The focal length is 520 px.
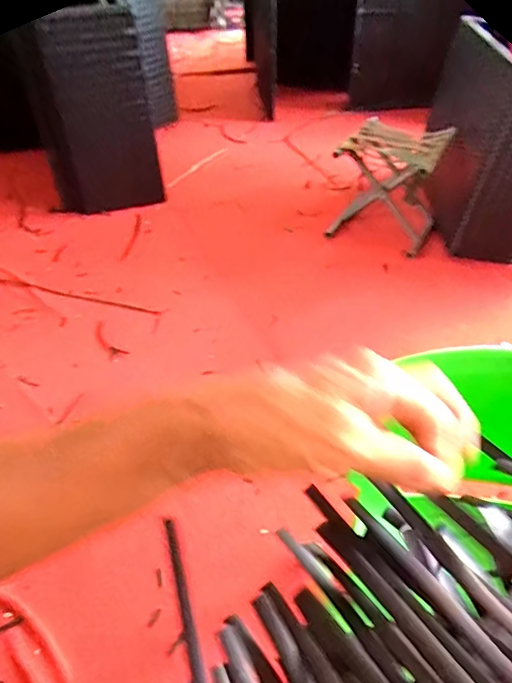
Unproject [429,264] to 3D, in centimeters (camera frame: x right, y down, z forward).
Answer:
(53.5, -23.8, 159.9)

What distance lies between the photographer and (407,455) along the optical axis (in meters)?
0.232

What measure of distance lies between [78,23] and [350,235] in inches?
43.27

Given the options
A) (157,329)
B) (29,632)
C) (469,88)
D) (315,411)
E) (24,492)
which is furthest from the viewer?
(469,88)

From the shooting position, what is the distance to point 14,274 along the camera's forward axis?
178.7cm

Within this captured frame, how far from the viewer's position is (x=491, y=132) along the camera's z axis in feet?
4.402

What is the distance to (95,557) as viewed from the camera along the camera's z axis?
35.31 inches

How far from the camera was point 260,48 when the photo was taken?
239.7cm

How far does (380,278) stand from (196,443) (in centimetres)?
145.9

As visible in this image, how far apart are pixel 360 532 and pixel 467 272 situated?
1.437 metres

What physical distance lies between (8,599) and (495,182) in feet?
4.771

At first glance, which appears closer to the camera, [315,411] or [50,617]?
[315,411]

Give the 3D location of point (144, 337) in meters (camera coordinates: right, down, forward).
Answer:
(-0.304, -0.011, 1.409)

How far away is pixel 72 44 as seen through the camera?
1.697 m

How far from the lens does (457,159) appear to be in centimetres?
168.7

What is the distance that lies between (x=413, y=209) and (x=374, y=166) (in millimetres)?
197

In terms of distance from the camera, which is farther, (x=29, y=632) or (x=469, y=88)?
(x=469, y=88)

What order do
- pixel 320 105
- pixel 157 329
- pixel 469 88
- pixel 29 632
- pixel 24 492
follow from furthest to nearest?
pixel 320 105 > pixel 469 88 > pixel 157 329 > pixel 29 632 > pixel 24 492

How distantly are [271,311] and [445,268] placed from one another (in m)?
0.544

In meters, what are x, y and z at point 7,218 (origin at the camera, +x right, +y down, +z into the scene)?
(-0.960, -0.476, 2.001)

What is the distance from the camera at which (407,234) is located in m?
1.643

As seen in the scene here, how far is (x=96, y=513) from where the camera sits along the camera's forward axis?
268 millimetres
